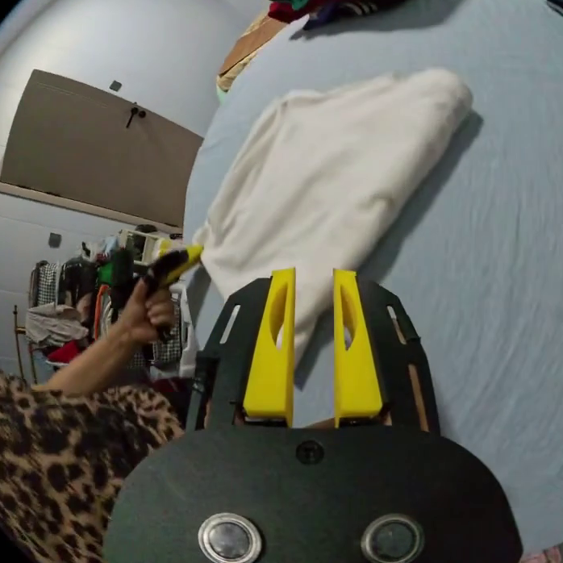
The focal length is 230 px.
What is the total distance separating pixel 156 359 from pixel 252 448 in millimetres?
1466

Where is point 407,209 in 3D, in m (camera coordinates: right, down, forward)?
(0.123, -0.073, 0.193)

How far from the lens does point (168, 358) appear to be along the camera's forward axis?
1.282 meters

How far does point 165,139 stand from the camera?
1664 mm

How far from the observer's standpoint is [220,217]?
390mm

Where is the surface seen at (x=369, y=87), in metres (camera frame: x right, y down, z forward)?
(0.114, -0.283, 0.236)

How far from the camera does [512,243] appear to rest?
0.396 ft

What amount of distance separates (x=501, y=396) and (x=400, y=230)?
0.182 metres

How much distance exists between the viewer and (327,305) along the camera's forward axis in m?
0.223

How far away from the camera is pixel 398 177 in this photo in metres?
0.175

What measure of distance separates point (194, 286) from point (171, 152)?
6.489 feet

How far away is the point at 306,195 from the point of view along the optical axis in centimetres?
26.5

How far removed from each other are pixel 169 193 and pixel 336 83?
2231mm

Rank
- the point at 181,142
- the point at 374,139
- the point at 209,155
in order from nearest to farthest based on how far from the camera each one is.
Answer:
the point at 374,139 < the point at 209,155 < the point at 181,142

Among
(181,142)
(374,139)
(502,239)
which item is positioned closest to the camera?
(502,239)

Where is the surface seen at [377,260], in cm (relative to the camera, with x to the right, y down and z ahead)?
(9.5, -2.2, 20.9)

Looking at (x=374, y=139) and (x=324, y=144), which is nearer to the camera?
(x=374, y=139)

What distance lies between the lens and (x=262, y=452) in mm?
46

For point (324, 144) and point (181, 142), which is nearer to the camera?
point (324, 144)

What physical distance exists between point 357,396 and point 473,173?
22.8 centimetres

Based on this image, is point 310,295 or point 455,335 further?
point 310,295

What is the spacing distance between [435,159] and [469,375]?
204mm

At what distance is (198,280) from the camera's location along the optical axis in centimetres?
44.9
